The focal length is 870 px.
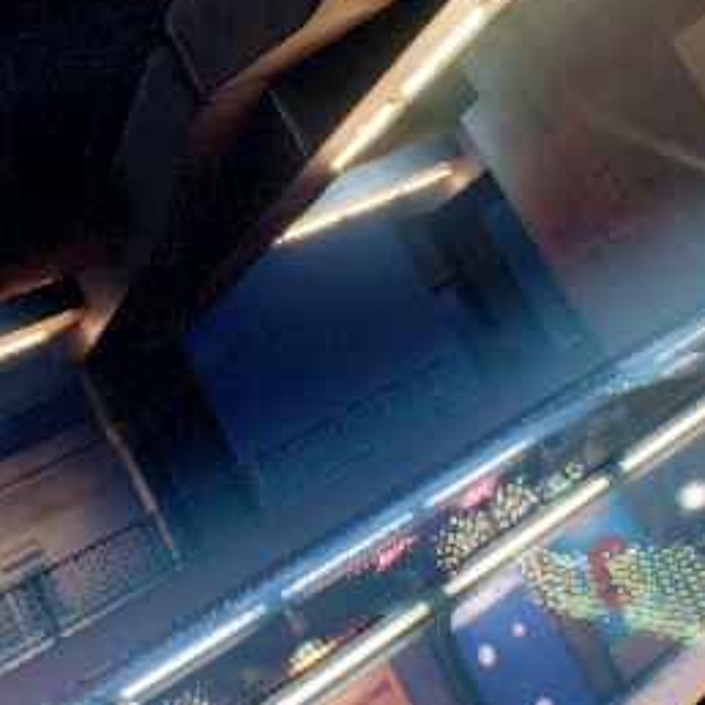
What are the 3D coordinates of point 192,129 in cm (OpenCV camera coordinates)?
(-276, -381, 1439)

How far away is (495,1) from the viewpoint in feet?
36.8

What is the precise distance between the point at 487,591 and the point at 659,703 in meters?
4.09

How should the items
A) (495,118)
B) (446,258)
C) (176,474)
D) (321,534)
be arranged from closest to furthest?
(321,534)
(495,118)
(176,474)
(446,258)

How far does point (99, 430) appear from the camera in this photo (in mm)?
37491

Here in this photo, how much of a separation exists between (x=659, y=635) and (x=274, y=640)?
947 cm

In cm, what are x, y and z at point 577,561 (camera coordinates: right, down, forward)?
(500, 468, 2111)

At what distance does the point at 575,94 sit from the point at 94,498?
2578cm

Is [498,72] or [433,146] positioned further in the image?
[433,146]

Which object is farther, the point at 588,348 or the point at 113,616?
the point at 588,348

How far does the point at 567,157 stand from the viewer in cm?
2168

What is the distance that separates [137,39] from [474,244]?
21201 millimetres

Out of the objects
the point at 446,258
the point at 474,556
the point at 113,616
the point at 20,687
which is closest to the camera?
the point at 474,556

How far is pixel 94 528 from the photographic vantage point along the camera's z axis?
36341 millimetres

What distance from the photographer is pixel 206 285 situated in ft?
66.0

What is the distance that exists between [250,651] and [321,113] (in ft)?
33.8

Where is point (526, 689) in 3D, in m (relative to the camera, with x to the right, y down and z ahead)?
(3.52, 7.04, 19.60)

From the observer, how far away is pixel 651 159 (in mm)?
19956

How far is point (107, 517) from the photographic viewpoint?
3671 centimetres

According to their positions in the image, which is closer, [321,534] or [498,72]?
[321,534]

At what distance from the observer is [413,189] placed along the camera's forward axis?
3084cm

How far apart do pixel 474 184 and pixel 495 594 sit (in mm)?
15580

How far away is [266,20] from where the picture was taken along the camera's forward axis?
37.3 feet
